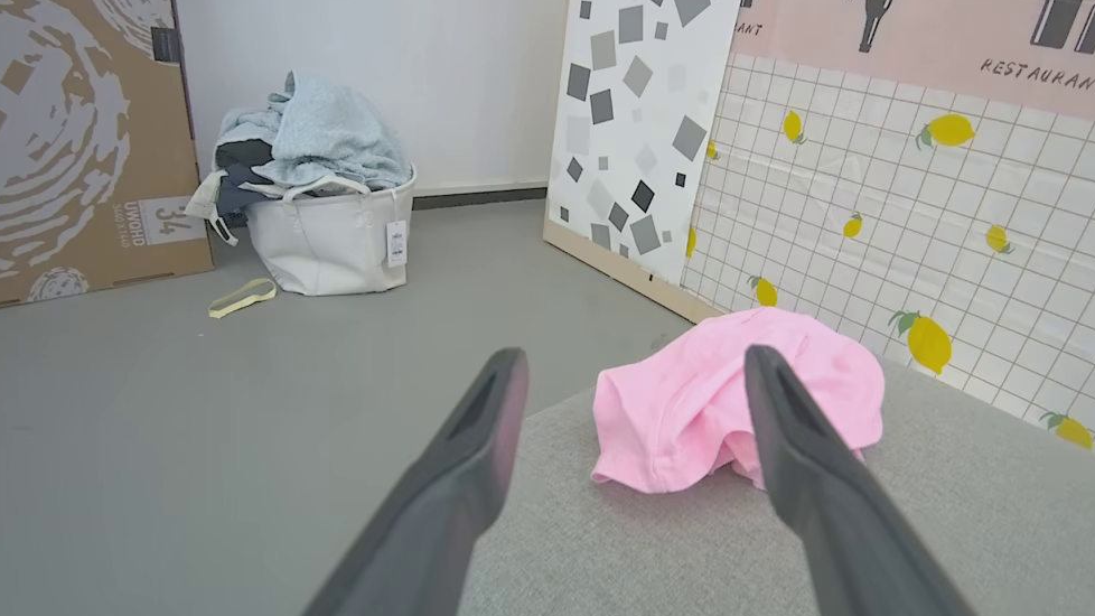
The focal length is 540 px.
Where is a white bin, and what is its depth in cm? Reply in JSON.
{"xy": [330, 239], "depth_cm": 124.5}
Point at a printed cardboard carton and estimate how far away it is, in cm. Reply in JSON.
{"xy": [22, 121], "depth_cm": 102.8}
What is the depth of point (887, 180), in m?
0.982
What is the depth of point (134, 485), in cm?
77.9
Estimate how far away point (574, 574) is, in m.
0.294
